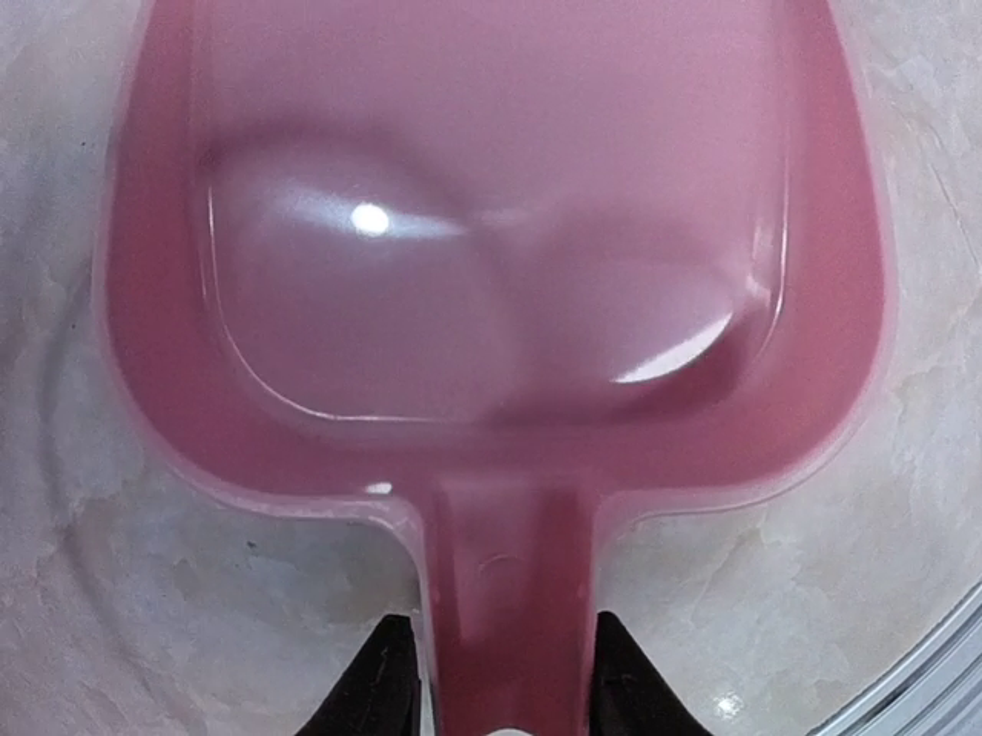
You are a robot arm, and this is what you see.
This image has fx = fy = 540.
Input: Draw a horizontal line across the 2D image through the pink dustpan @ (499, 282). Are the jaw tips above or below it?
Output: below
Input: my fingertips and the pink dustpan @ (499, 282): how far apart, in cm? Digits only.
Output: 6.8
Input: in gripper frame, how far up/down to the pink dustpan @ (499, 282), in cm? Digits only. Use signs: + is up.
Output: 5.7
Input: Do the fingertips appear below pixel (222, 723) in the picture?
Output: no
